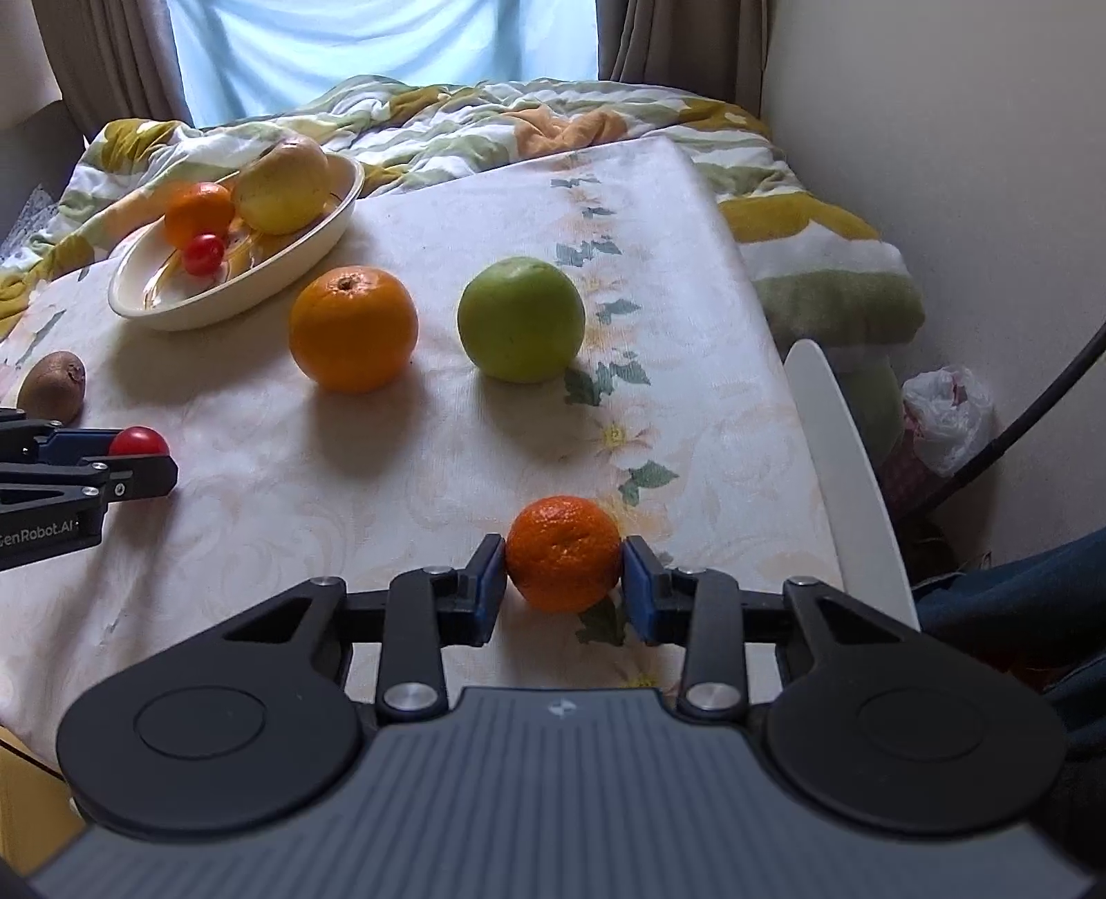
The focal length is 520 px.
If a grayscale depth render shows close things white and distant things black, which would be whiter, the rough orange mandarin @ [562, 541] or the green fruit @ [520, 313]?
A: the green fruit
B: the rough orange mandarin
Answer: B
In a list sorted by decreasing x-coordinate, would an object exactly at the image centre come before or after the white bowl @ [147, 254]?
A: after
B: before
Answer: B
